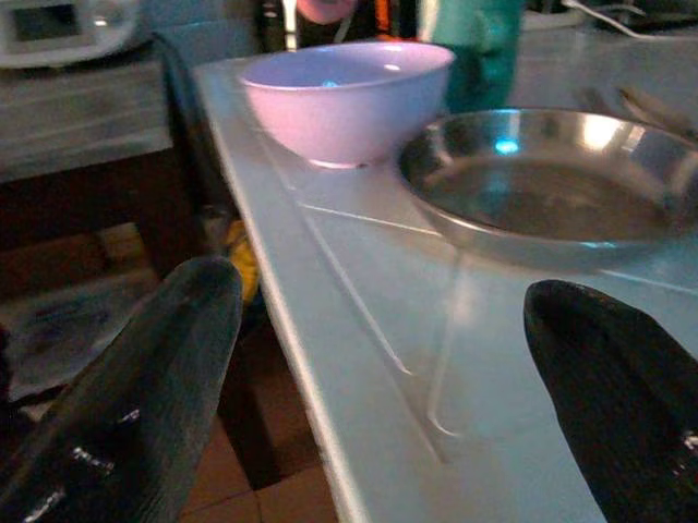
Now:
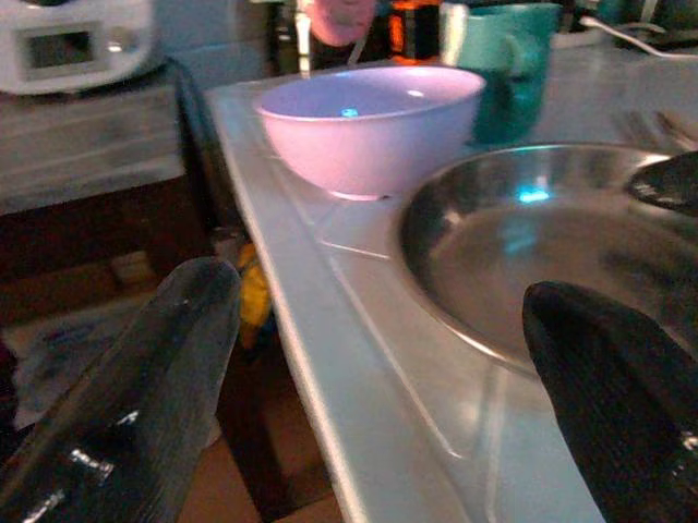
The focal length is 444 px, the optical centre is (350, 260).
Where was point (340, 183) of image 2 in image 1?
[322, 152]
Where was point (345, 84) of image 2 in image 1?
[328, 57]
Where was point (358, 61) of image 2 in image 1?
[344, 39]
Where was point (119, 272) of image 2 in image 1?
[108, 250]
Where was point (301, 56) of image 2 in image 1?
[288, 33]
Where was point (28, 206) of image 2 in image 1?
[19, 176]
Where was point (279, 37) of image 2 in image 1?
[266, 14]
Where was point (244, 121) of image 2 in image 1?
[231, 96]
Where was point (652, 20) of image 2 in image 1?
[634, 2]
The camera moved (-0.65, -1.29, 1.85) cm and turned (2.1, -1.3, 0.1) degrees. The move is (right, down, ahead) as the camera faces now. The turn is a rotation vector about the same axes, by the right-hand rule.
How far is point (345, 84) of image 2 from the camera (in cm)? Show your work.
Match in image 1: (328, 57)
Lens distortion: small
With the camera's turn undone = (328, 57) rotated by (-2.1, 1.3, -0.1) degrees = (338, 77)
Disparity in x = 338 − 345 = -7 px, too small to triangulate
Depth ≈ 33.0 cm
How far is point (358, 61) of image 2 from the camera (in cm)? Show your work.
Match in image 1: (344, 39)
Lens distortion: small
With the camera's turn undone = (344, 39) rotated by (-2.1, 1.3, -0.1) degrees = (354, 59)
Disparity in x = 354 − 358 = -4 px, too small to triangulate
Depth ≈ 72.0 cm
